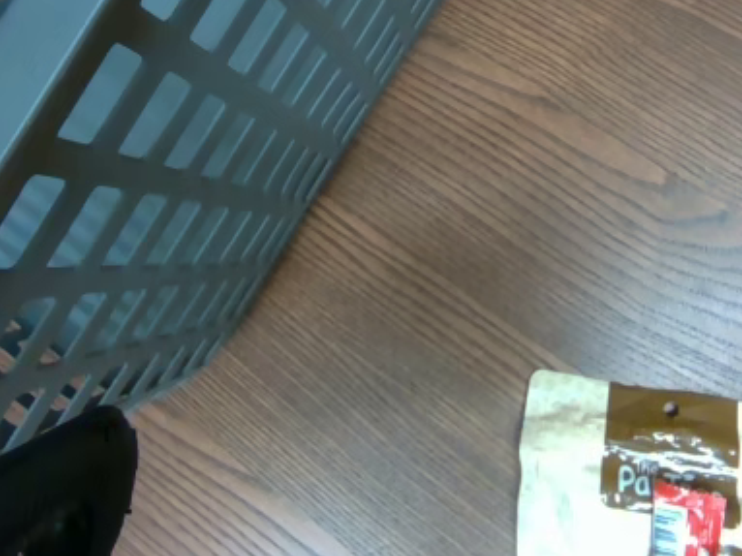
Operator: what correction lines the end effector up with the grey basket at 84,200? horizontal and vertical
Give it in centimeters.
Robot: 9.7 centimetres to the left; 0.5 centimetres up
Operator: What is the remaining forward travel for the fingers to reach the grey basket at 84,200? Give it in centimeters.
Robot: about 7.8 centimetres
